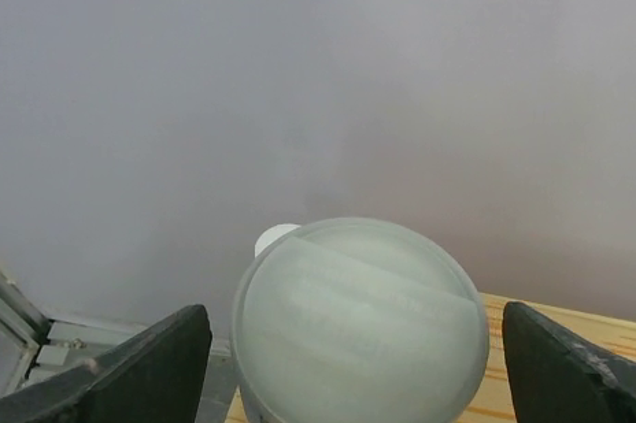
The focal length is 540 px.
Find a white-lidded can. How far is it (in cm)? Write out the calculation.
Location: (361, 323)
Endpoints: (240, 391), (488, 341)
Size in pixels = sqrt((488 - 240)**2 + (391 - 341)**2) = 253 px
Real size ~ 6.6 cm
Distance = focal length * real size / size in pixels = 540 * 6.6 / 253 = 14.1 cm
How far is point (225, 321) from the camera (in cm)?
56.5
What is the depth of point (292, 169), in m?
0.358
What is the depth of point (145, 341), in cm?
11.3
